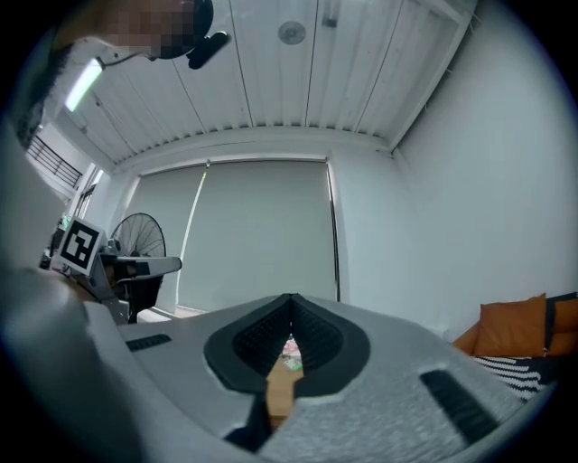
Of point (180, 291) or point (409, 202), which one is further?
point (409, 202)

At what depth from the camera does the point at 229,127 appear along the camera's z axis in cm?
163.1

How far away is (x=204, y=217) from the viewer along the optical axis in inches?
59.99

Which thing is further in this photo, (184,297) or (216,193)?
(216,193)

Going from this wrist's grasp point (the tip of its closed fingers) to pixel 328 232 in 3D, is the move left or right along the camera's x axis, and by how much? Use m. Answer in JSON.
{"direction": "right", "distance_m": 0.438}

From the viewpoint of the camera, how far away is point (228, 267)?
1.345m

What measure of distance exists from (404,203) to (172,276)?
3.006m

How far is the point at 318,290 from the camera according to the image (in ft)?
4.291

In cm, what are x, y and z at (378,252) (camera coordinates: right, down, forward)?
(88.7, 26.1, 121.7)

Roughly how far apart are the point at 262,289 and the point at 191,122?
2.474 m

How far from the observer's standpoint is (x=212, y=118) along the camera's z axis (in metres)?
1.447

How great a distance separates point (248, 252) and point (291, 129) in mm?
1721

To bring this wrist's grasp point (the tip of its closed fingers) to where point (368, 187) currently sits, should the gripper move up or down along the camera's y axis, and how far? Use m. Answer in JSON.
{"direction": "up", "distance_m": 0.527}

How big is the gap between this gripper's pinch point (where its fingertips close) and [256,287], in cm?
135.7

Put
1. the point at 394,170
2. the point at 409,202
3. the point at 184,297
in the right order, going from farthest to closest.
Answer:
the point at 394,170
the point at 409,202
the point at 184,297

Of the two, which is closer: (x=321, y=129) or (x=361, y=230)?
(x=361, y=230)

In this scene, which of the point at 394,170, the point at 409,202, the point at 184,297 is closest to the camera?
the point at 184,297

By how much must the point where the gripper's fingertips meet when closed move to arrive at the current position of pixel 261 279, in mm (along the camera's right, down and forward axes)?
(-291, 489, 1215)

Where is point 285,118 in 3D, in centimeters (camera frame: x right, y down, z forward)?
(-6.5, -147.2, 157.2)

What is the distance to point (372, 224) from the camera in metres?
1.317

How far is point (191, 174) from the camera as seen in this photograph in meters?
1.777

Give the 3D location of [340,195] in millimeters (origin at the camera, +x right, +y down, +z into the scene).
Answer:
(552, -341, 1422)

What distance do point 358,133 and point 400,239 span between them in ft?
5.371

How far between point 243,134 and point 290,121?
0.680 m

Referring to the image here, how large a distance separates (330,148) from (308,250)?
4.689 ft

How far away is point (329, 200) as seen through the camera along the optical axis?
1.662m

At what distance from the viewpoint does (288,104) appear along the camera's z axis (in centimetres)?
137.4
